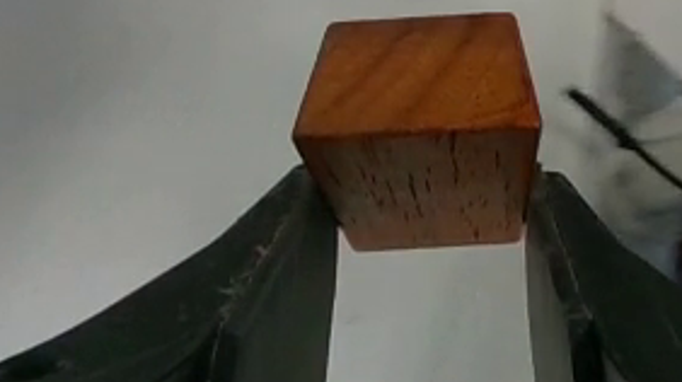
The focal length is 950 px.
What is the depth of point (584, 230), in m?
0.11
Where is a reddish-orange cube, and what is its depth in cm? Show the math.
Location: (417, 129)
Edge pixels: (296, 140), (540, 125)
Apparent span = sqrt((540 - 296)**2 + (140 - 125)**2) = 244 px
Actual span ~ 3.1 cm
Distance = focal length * actual span / apparent span = 950 * 3.1 / 244 = 12.1 cm
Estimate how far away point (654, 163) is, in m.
0.57
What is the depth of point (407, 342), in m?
0.45
